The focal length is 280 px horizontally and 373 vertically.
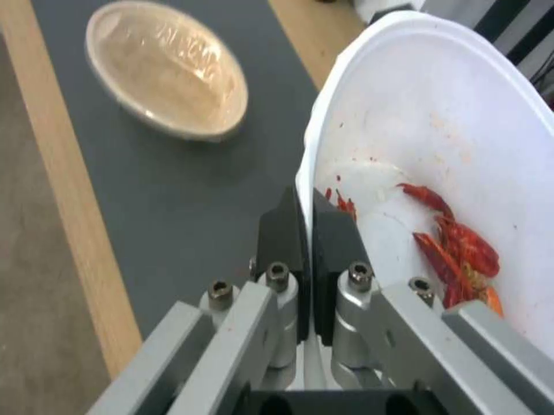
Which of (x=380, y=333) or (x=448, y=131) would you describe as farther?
(x=448, y=131)

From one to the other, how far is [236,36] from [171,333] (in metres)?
0.533

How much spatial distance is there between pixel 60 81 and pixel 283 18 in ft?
1.362

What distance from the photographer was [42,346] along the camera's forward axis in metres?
0.908

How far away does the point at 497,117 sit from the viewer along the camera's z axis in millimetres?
182

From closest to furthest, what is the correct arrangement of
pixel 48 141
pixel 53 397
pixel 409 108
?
1. pixel 409 108
2. pixel 48 141
3. pixel 53 397

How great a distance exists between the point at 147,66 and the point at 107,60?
55 millimetres

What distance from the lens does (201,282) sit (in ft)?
1.162

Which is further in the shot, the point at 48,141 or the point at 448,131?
the point at 48,141

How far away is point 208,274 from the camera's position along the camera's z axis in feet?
1.182

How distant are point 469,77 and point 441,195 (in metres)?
0.066

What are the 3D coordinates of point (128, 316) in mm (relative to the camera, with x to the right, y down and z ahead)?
(-170, 95, 318)

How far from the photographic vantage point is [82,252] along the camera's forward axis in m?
0.326

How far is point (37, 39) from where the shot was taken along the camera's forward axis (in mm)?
401

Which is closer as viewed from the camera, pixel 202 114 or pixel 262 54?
pixel 202 114

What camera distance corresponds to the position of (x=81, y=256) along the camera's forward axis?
1.065 feet

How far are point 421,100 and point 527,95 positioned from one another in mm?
60

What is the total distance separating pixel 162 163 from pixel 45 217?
95.4cm

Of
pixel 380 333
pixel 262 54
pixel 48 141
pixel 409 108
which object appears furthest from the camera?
pixel 262 54

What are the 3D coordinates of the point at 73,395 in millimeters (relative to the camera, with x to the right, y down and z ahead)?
(-653, 458, 885)

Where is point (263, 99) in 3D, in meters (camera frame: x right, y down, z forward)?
(-0.026, -0.141, 0.497)

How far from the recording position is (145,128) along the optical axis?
1.328ft

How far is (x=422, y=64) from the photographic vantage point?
0.174m
